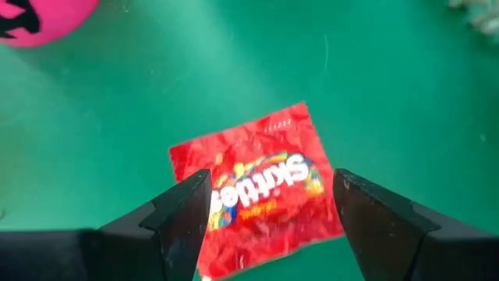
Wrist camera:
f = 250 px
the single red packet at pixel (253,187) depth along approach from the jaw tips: 2.5 cm.
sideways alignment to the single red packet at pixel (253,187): Left 0.8 cm.
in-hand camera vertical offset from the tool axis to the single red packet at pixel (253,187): Down 1.8 cm.
